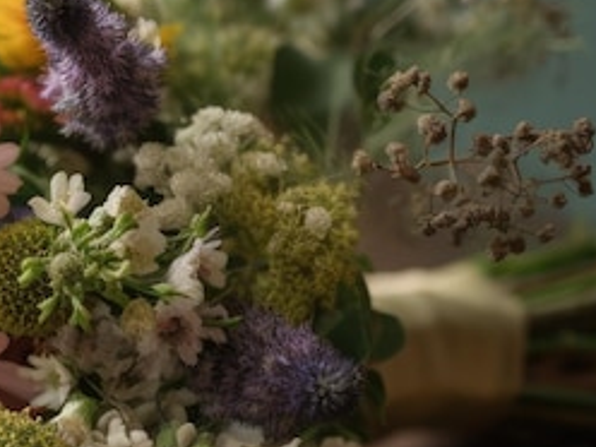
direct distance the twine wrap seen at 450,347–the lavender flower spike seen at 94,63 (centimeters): 20.5
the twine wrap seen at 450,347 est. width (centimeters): 5.4
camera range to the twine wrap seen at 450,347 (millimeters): 873
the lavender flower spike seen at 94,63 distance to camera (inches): 29.1
